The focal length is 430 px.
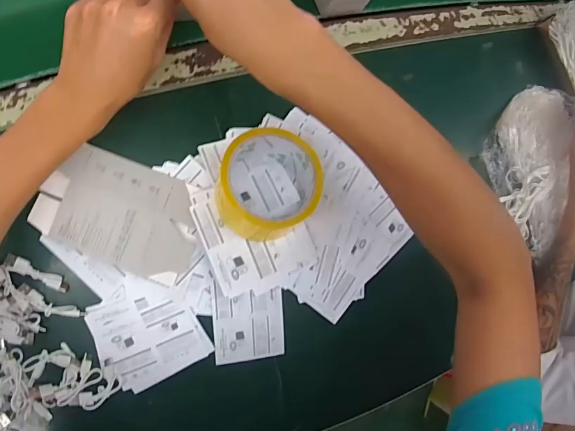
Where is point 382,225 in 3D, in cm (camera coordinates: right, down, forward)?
(10.6, 1.2, 46.2)

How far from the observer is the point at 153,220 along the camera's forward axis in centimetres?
38.7

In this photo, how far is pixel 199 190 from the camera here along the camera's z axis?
15.94 inches

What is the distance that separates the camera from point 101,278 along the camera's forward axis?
377 mm

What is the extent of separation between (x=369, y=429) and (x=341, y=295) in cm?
99.1

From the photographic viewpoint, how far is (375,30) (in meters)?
0.498

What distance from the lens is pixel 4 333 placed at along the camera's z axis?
32.9cm

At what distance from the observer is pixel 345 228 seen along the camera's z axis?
442 millimetres

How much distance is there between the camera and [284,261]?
0.413 meters

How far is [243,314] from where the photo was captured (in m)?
0.420

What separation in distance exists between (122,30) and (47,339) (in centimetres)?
29.5

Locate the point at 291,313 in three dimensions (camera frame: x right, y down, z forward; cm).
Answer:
(0.9, 9.8, 43.3)

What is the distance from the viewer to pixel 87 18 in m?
0.279

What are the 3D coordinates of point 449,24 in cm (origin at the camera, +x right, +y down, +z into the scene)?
(25.0, -24.5, 53.5)
